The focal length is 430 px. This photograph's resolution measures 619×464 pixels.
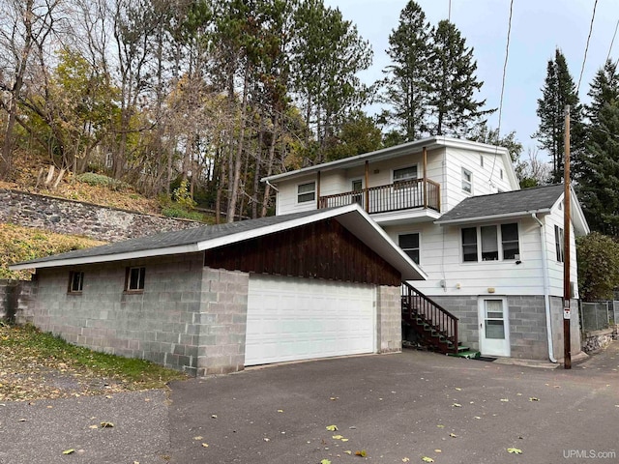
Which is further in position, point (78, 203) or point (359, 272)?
point (78, 203)

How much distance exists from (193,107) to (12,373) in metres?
19.3

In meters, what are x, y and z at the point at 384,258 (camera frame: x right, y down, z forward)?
(2.18, 0.77, 12.66)

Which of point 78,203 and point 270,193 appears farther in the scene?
point 270,193

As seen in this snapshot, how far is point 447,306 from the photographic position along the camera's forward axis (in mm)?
14859

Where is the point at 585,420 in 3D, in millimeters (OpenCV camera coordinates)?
(3724, 2550, 5859)

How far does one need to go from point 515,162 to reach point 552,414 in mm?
31678

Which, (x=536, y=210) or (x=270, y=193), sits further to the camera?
(x=270, y=193)

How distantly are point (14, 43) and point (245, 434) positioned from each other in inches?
808

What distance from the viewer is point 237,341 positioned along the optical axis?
331 inches

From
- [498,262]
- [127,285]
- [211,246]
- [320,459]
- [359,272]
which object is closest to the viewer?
[320,459]

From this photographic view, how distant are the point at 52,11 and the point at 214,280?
17712 mm

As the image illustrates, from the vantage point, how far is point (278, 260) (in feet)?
30.9

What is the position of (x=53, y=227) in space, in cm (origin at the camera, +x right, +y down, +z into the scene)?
(-990, -17, 1681)

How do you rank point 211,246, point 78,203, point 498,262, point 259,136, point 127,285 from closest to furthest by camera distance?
point 211,246 < point 127,285 < point 498,262 < point 78,203 < point 259,136

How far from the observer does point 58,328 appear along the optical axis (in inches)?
431

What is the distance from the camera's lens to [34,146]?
2364cm

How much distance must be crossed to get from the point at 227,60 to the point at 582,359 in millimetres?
21170

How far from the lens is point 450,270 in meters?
15.0

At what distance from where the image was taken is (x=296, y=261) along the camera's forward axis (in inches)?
389

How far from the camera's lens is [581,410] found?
6.49 meters

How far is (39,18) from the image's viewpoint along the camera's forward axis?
1859 cm

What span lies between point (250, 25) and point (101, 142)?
416 inches
